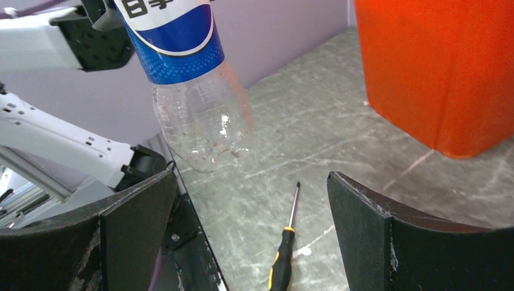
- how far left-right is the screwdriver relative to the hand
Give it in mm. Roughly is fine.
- Right 32 millimeters.
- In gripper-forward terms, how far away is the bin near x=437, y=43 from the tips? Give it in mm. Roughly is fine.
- 225 millimeters.
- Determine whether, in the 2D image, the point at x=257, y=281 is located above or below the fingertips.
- Below.
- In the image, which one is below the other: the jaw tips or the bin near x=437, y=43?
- The jaw tips.
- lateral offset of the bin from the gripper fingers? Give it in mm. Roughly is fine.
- Right 226 millimeters.
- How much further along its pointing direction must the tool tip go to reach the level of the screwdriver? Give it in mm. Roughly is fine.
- 18 millimeters.
